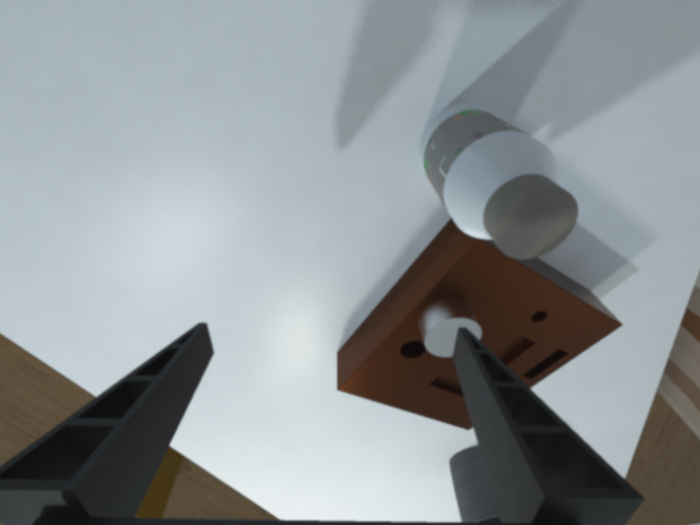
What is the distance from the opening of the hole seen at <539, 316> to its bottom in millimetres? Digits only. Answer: 6
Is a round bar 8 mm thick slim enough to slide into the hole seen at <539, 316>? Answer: yes
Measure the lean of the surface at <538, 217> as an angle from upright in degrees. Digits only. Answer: 90
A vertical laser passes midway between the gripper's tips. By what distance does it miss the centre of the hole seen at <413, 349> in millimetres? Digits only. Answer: 100
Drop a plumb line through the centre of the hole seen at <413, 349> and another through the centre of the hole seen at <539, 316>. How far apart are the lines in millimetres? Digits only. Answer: 93
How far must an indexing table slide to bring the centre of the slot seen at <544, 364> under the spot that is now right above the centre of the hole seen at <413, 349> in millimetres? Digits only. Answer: 115
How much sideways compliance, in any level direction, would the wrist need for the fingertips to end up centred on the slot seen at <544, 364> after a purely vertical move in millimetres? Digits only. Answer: 200
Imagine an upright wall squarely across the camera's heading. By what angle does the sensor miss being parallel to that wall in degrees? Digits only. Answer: 55
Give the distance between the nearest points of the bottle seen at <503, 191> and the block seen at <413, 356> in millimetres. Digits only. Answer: 18
